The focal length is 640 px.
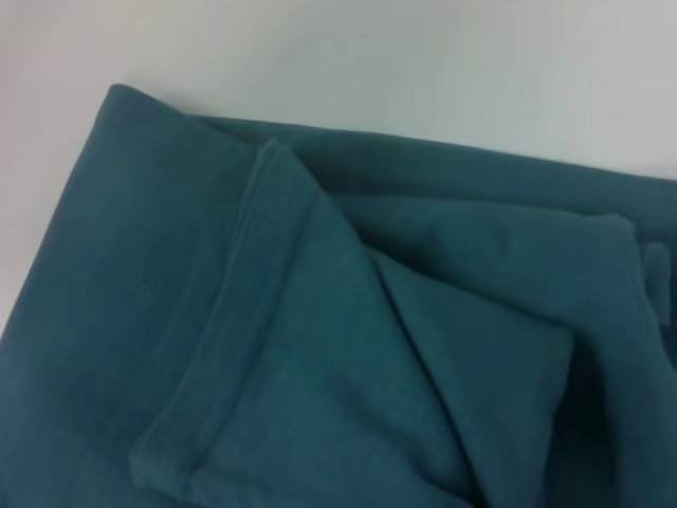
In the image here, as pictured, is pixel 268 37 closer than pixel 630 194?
No

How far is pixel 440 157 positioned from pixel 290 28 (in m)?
0.103

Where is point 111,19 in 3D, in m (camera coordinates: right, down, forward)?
(-0.122, -0.125, 0.340)

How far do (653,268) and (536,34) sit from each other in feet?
0.376

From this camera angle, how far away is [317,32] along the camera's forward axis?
308mm

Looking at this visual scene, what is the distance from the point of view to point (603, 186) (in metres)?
0.255

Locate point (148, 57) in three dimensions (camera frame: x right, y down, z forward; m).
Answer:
(-0.099, -0.101, 0.326)

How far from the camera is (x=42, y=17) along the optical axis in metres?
0.351

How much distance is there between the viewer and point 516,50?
28.2cm

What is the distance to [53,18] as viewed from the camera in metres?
0.349

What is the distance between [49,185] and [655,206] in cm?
27.2

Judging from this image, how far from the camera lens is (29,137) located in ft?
1.075

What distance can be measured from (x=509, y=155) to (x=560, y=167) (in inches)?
0.81

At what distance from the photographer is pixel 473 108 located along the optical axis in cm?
27.7

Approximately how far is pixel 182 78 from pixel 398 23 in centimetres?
10.8

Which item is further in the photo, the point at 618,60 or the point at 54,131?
the point at 54,131

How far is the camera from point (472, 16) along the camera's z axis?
0.292 m

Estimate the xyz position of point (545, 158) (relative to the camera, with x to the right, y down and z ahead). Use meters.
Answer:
(0.082, -0.041, 0.263)

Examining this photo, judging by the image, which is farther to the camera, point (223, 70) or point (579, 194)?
point (223, 70)

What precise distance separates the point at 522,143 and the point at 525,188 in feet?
0.064

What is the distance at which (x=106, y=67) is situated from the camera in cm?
33.0
